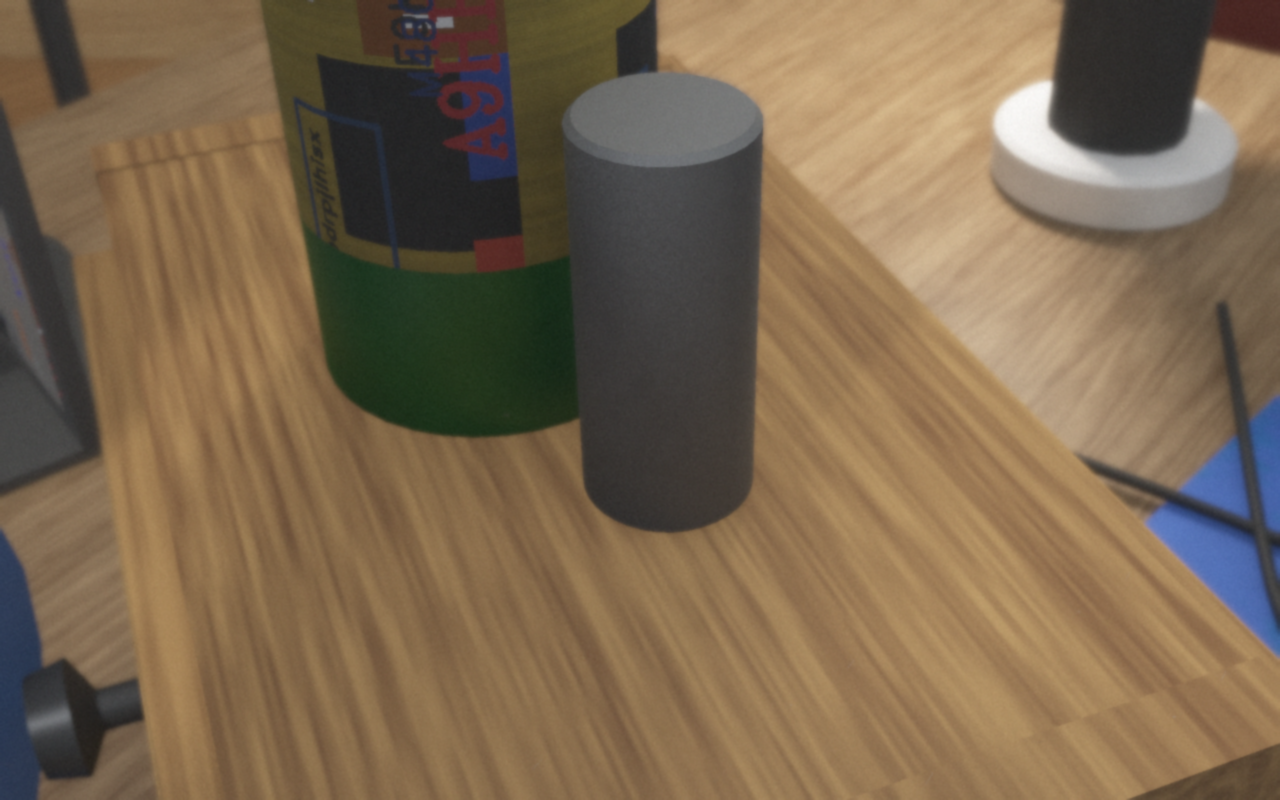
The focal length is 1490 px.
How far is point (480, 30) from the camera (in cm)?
25.5
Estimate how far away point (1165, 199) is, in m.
0.837
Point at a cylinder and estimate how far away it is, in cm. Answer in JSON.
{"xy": [665, 294], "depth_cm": 24.9}
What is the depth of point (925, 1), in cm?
112.9
